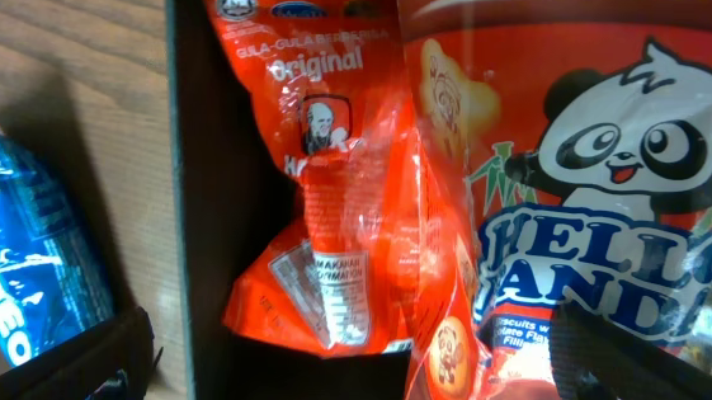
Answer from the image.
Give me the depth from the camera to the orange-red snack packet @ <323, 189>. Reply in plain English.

In this image, the depth of the orange-red snack packet @ <323, 189> is roughly 11.8 centimetres.

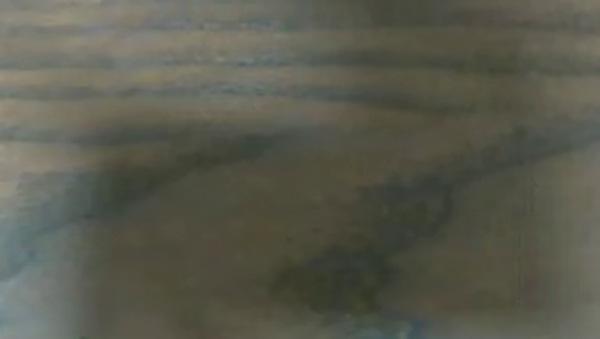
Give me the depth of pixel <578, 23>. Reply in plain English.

In this image, the depth of pixel <578, 23> is roughly 16.1 centimetres.

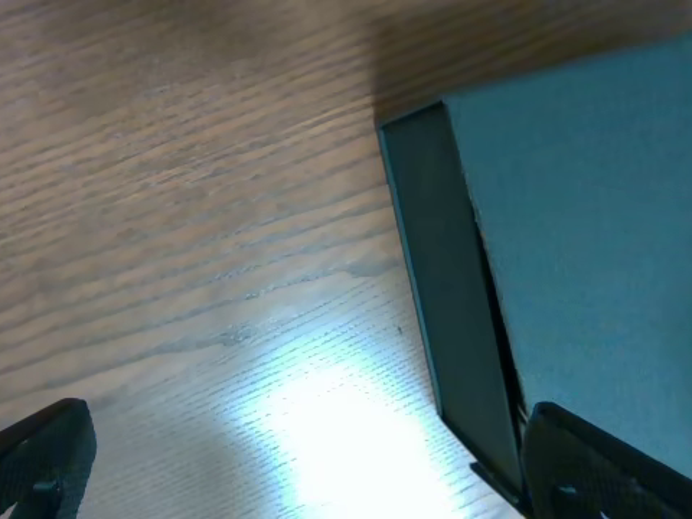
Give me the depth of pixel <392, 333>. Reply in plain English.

In this image, the depth of pixel <392, 333> is roughly 27.6 centimetres.

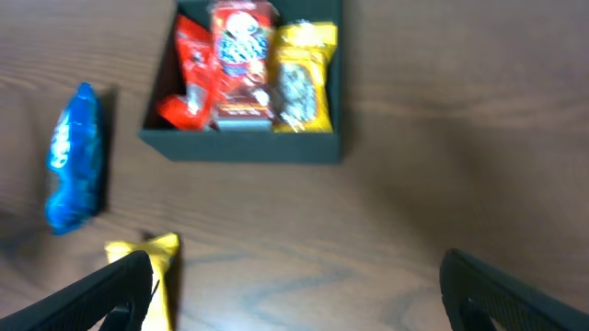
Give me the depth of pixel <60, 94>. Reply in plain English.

In this image, the depth of pixel <60, 94> is roughly 43.4 centimetres.

